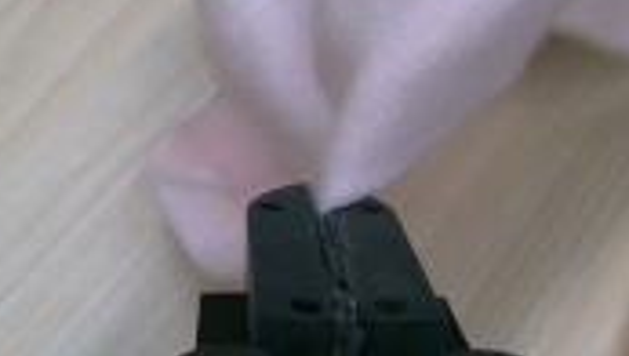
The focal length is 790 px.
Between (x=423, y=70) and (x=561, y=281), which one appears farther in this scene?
(x=561, y=281)

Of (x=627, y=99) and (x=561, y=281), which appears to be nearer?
(x=561, y=281)

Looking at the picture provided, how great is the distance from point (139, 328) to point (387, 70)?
85 mm

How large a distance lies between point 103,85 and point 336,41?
9.4 cm

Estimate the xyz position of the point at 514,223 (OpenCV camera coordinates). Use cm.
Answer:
(4.1, 1.0, 16.9)

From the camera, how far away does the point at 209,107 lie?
0.156 metres

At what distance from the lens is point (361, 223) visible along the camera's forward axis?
9.6 centimetres

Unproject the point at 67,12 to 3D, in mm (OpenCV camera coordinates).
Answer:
(-60, -40, 188)

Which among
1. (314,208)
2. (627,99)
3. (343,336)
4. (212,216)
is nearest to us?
(343,336)

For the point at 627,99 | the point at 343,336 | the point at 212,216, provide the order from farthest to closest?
the point at 627,99
the point at 212,216
the point at 343,336

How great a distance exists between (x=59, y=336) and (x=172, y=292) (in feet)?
0.078

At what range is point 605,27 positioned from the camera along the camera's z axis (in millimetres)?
149

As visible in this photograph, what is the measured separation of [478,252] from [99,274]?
0.078 m

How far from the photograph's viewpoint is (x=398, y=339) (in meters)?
0.079

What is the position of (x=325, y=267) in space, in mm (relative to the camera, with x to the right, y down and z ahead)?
(1, 10, 89)

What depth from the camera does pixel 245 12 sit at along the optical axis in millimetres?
118

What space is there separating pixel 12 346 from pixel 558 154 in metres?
0.122

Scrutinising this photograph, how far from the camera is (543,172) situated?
0.575 feet

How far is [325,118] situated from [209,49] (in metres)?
0.032

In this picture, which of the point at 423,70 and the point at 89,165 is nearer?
the point at 423,70

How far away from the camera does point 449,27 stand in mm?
91

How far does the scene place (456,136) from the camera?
0.585 ft

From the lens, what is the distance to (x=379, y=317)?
79 mm
